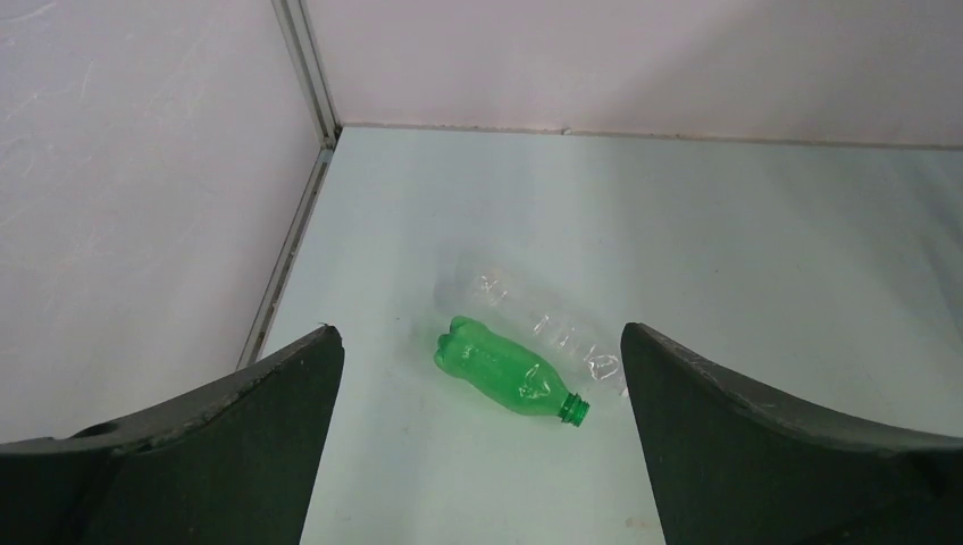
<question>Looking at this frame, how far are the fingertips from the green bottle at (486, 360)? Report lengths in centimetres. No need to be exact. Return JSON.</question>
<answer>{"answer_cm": 33}</answer>
